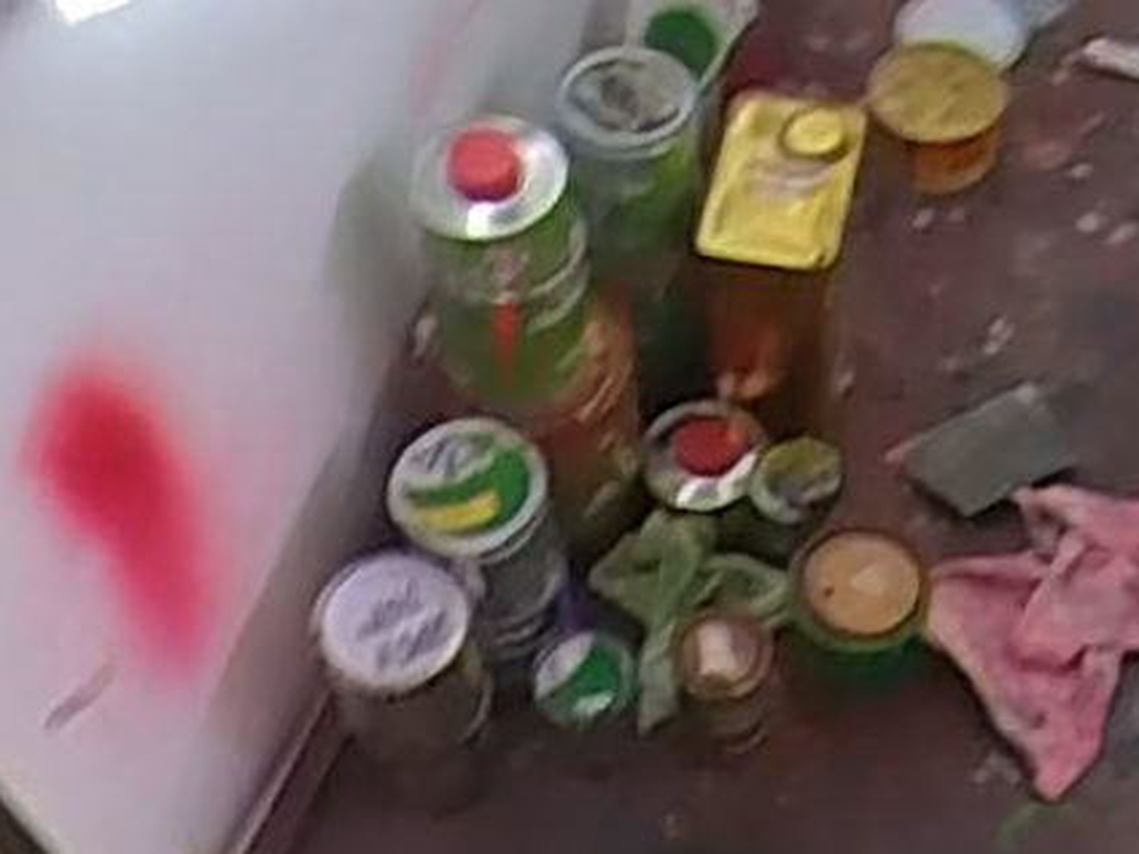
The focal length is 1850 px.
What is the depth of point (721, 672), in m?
1.326
